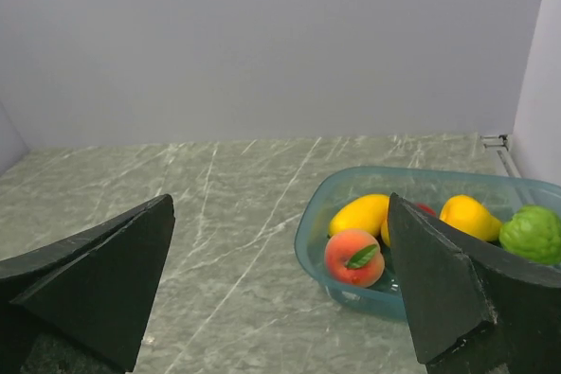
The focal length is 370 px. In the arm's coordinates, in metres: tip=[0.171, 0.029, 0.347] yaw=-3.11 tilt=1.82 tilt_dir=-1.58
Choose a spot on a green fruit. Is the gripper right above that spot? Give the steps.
Green fruit: pixel (533, 234)
Where the gripper would land: below the image
Error right in the image: about 0.260 m
Error up in the image: about 0.207 m
Image right, in the arm's axes = (cos(yaw), sin(yaw)) = (cos(-3.11), sin(-3.11)) = (-1.000, -0.032)
Image up, in the arm's axes = (-sin(yaw), cos(yaw)) = (0.032, -1.000)
Move = error right * image right + error up * image up = 0.260 * (-1.000, -0.032) + 0.207 * (0.032, -1.000) = (-0.253, -0.215) m
Target = tip + move = (0.171, 0.029) + (-0.253, -0.215) = (-0.082, -0.186) m
Length of the move = sqrt((-0.253)^2 + (-0.215)^2) = 0.332 m
Lined up (within 0.02 m)? 0.332 >= 0.02, so no
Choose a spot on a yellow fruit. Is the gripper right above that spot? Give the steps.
Yellow fruit: pixel (468, 216)
Where the gripper would land: below the image
Error right in the image: about 0.197 m
Error up in the image: about 0.250 m
Image right, in the arm's axes = (cos(yaw), sin(yaw)) = (cos(-3.11), sin(-3.11)) = (-1.000, -0.032)
Image up, in the arm's axes = (-sin(yaw), cos(yaw)) = (0.032, -1.000)
Move = error right * image right + error up * image up = 0.197 * (-1.000, -0.032) + 0.250 * (0.032, -1.000) = (-0.189, -0.256) m
Target = tip + move = (0.171, 0.029) + (-0.189, -0.256) = (-0.018, -0.227) m
Length of the move = sqrt((-0.189)^2 + (-0.256)^2) = 0.318 m
Lined up (within 0.02 m)? 0.318 >= 0.02, so no
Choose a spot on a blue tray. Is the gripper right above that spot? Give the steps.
Blue tray: pixel (307, 237)
Where the gripper would land: below the image
Error right in the image: about -0.019 m
Error up in the image: about 0.223 m
Image right, in the arm's axes = (cos(yaw), sin(yaw)) = (cos(-3.11), sin(-3.11)) = (-1.000, -0.032)
Image up, in the arm's axes = (-sin(yaw), cos(yaw)) = (0.032, -1.000)
Move = error right * image right + error up * image up = -0.019 * (-1.000, -0.032) + 0.223 * (0.032, -1.000) = (0.026, -0.222) m
Target = tip + move = (0.171, 0.029) + (0.026, -0.222) = (0.197, -0.193) m
Length of the move = sqrt(0.026^2 + (-0.222)^2) = 0.224 m
Lined up (within 0.02 m)? 0.224 >= 0.02, so no
